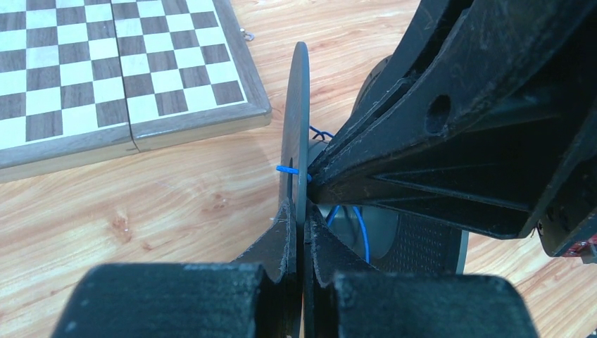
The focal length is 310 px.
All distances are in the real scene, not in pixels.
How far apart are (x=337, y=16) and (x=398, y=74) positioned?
1.433 ft

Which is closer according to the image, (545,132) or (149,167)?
(545,132)

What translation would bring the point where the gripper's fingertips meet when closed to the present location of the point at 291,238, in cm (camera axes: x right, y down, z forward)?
(-0.3, 0.4, -5.1)

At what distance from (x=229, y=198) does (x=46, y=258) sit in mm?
162

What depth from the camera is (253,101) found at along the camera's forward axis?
1.105 feet

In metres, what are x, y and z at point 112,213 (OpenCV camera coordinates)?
(-0.180, 0.039, 0.284)

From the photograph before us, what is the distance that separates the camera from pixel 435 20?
0.069 meters

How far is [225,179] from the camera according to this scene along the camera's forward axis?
0.316 meters

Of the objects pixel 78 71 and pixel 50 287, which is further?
pixel 78 71

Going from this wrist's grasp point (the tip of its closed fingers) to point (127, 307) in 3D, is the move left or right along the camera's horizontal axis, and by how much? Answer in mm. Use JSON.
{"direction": "left", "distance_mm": 17}

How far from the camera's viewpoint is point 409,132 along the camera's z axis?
7.3 centimetres

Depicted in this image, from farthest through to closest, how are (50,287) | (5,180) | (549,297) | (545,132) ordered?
(549,297) > (5,180) > (50,287) > (545,132)

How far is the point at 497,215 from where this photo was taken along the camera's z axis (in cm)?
10.2

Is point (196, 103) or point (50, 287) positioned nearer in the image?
point (50, 287)

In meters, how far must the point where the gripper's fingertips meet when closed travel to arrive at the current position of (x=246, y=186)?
0.177

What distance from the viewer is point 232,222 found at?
11.69 inches

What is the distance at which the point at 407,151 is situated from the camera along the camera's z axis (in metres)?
0.075

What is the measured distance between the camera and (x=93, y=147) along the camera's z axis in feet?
0.938

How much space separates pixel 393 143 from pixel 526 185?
39mm

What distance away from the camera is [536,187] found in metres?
0.076

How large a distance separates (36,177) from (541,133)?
38.1 centimetres

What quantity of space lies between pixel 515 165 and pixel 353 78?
0.346 metres

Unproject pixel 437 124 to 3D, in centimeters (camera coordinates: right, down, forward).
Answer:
(2.9, -1.0, 6.7)

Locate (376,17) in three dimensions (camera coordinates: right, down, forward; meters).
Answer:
(0.115, -0.243, 0.478)

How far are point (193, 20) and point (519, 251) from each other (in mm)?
467

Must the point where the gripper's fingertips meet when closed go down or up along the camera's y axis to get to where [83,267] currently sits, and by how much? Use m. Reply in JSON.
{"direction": "down", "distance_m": 0.066}

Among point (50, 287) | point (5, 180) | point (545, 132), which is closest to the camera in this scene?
point (545, 132)
